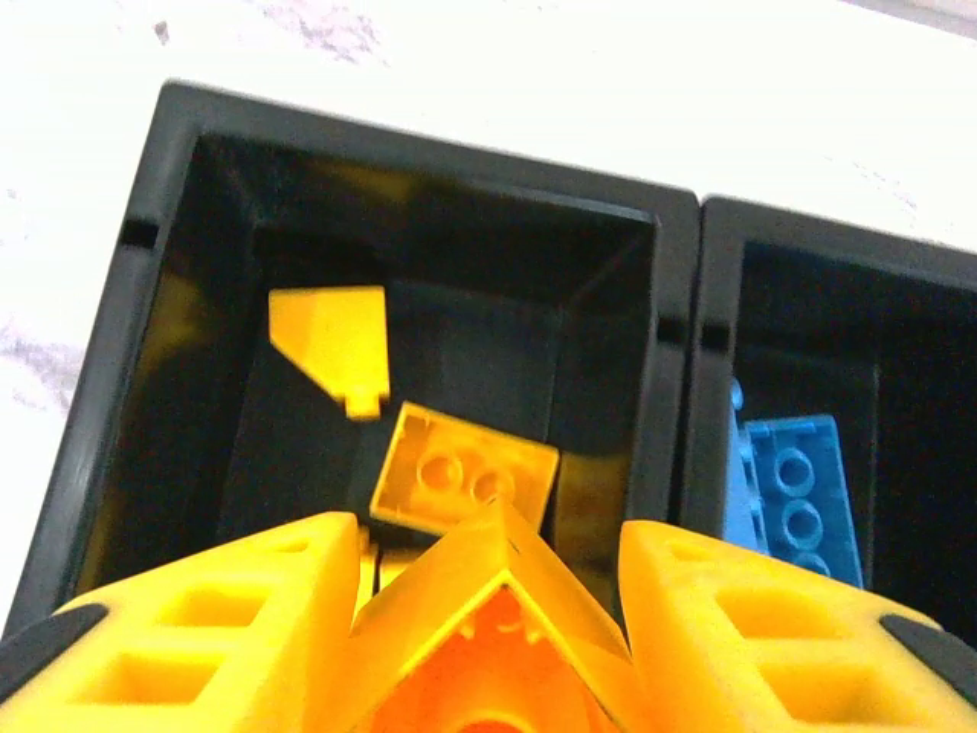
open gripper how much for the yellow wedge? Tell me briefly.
In reality, the yellow wedge is 0.029 m wide.
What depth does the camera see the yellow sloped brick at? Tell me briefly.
The yellow sloped brick appears at a camera distance of 0.083 m.
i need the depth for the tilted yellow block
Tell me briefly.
The tilted yellow block appears at a camera distance of 0.172 m.
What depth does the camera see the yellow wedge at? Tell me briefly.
Relative to the camera, the yellow wedge sits at a depth of 0.169 m.
